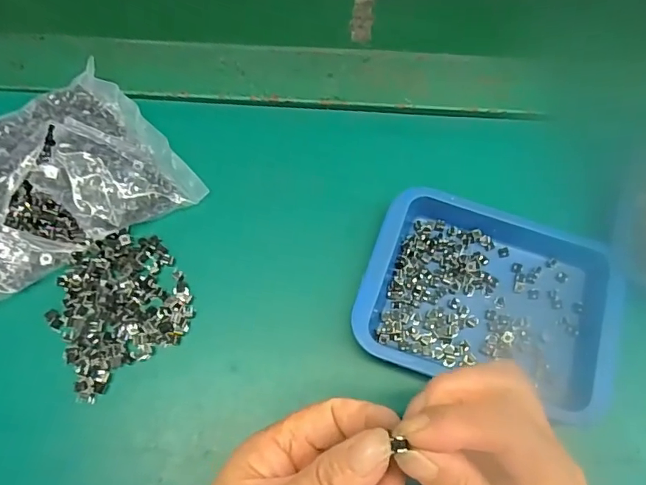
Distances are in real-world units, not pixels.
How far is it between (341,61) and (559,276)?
0.231m

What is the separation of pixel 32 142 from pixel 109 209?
0.068m

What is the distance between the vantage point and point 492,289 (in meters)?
0.312

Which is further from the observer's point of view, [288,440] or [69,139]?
[69,139]

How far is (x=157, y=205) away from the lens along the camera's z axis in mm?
341

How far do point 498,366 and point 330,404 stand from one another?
7.6 centimetres

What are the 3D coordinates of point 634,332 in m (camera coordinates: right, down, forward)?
(0.230, 0.067, 0.339)

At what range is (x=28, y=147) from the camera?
0.338m

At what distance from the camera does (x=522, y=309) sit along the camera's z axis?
306 millimetres

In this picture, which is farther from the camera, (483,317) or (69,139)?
(69,139)

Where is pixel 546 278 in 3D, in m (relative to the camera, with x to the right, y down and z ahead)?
(0.151, 0.024, 0.315)

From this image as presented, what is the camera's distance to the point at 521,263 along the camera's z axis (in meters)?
0.319

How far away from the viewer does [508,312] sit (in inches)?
12.04

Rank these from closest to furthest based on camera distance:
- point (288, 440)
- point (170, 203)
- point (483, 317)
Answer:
1. point (288, 440)
2. point (483, 317)
3. point (170, 203)

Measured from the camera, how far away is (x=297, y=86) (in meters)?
0.379

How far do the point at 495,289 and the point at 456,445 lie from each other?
0.153m

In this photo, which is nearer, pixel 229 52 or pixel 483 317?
pixel 483 317

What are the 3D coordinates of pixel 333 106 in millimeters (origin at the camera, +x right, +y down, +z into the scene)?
(9, -103, 373)

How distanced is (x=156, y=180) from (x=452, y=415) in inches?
9.90

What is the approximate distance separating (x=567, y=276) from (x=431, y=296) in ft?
0.314

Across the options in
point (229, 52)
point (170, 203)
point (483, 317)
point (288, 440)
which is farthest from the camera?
point (229, 52)

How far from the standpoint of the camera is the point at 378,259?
1.002ft

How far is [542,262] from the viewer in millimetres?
319
